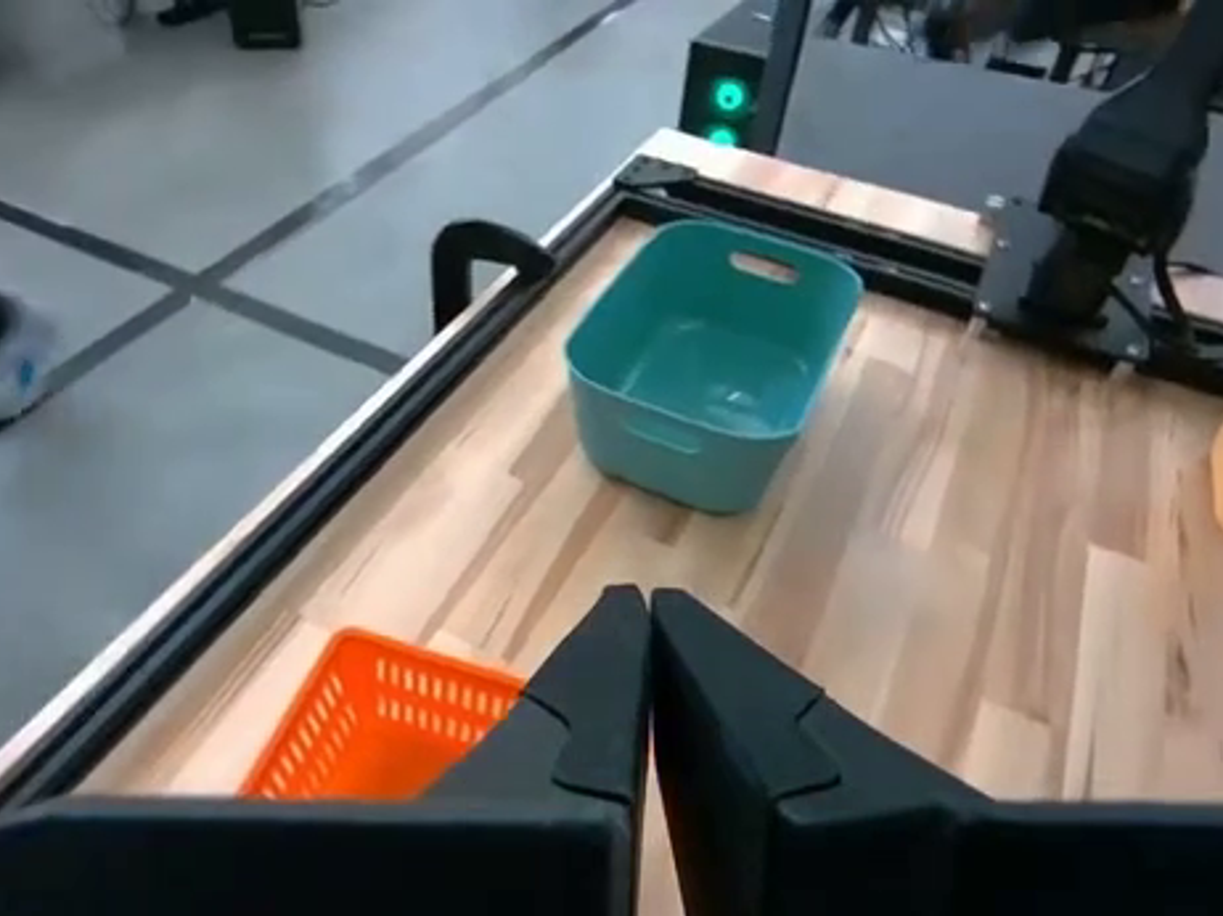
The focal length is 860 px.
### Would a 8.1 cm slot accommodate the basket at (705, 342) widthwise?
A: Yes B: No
B

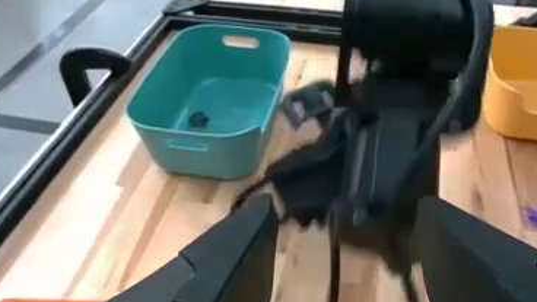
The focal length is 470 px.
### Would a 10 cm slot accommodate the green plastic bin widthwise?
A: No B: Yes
A

